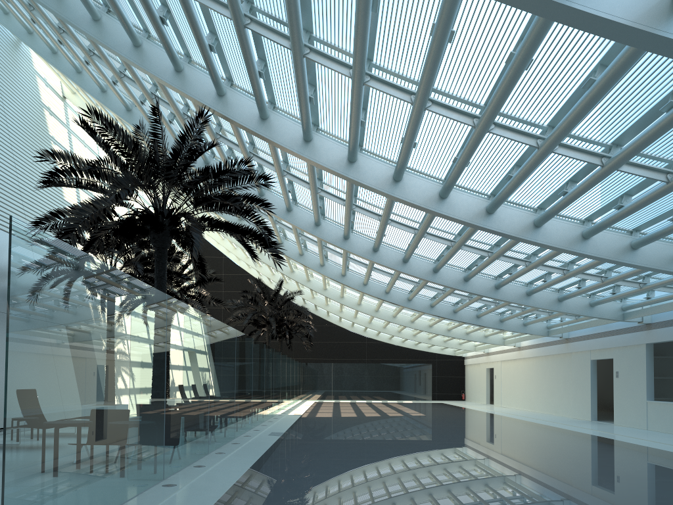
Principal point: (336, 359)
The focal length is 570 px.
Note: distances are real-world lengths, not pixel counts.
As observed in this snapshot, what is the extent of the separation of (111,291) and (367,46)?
446 cm

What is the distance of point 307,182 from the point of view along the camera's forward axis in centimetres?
1427

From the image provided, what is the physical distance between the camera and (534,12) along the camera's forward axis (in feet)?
16.9

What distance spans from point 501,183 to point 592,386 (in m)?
13.1

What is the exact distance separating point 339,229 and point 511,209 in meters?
7.03

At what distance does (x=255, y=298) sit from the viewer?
95.8 feet

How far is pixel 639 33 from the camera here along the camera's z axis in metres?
5.00

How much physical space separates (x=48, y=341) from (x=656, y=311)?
15303mm

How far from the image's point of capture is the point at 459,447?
1281 cm

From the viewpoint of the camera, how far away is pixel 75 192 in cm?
2259

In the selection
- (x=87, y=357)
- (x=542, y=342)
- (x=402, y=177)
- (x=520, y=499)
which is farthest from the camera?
(x=542, y=342)

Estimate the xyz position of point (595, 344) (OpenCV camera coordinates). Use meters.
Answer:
(9.39, -0.52, 20.75)

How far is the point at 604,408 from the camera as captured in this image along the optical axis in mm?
29258

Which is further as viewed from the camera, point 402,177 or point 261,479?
point 402,177

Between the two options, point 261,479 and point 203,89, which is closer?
point 261,479

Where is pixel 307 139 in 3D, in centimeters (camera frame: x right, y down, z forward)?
(-56, -424, 1104)

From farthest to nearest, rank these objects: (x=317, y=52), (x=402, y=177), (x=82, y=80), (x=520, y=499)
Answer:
(x=82, y=80) → (x=402, y=177) → (x=317, y=52) → (x=520, y=499)

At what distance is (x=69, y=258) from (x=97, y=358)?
1093mm

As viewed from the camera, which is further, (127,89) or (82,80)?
(82,80)

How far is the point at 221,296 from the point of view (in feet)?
138

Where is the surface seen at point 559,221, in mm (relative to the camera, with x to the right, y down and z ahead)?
(4325, -2659, 11106)

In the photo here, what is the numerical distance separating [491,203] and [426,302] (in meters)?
12.6

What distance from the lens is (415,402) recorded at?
1559 inches
